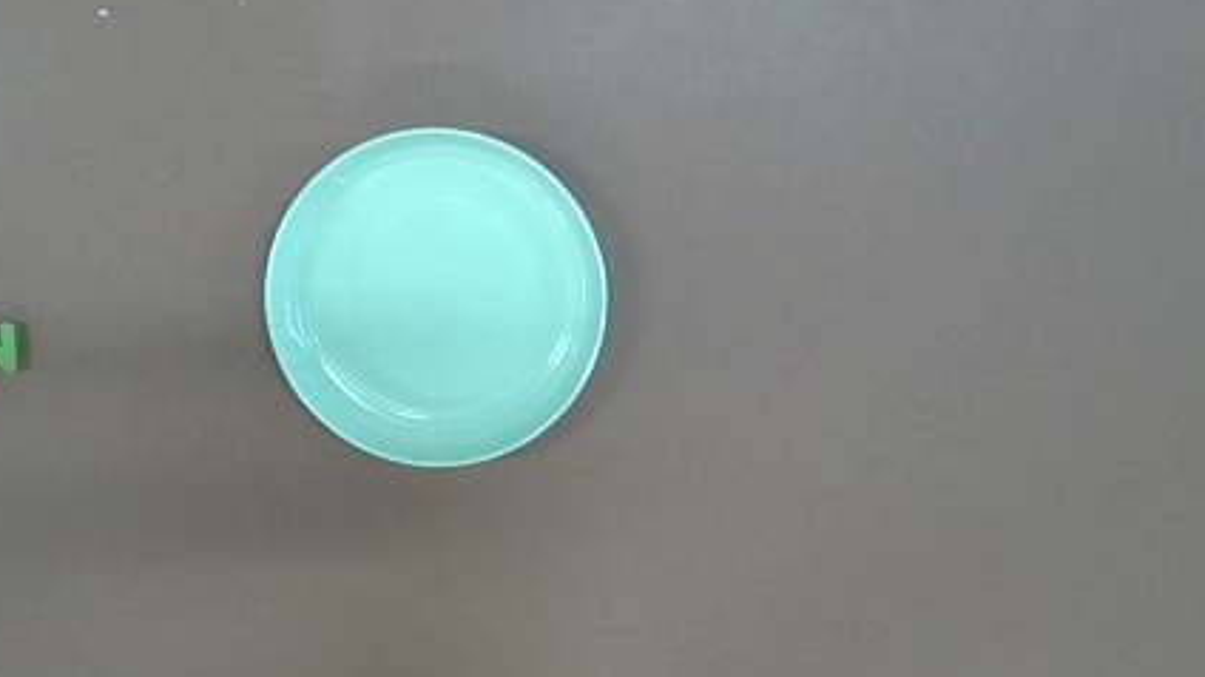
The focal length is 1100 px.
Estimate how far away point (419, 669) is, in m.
0.706
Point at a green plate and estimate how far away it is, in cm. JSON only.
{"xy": [436, 268], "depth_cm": 65.3}
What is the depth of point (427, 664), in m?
0.705
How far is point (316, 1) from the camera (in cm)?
63.3
